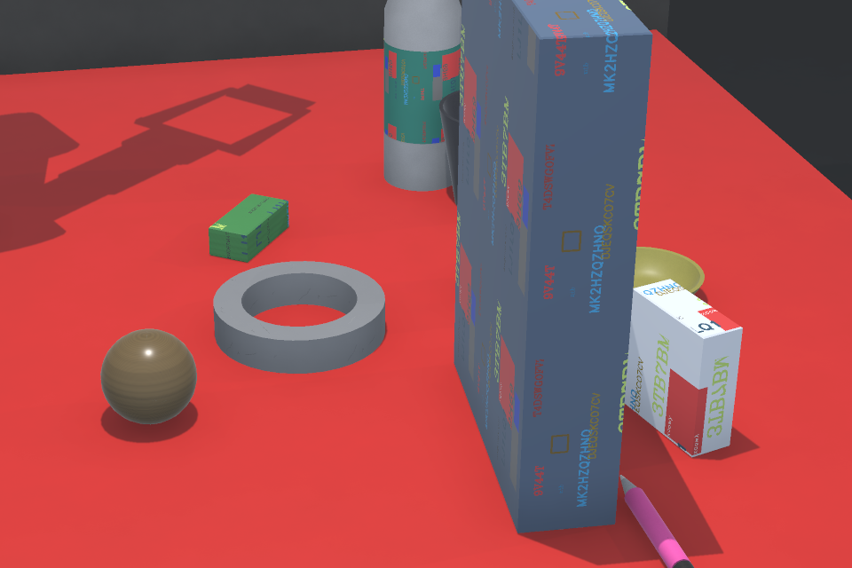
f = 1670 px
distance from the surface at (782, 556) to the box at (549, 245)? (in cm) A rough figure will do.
Around 22cm.
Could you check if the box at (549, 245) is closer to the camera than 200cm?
Yes.
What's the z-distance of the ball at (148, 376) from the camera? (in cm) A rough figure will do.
Around 97cm.
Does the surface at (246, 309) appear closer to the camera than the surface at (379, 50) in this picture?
Yes.
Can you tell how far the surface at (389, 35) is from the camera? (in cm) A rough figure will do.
Around 127cm.
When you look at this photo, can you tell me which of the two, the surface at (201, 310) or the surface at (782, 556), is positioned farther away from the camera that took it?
The surface at (201, 310).
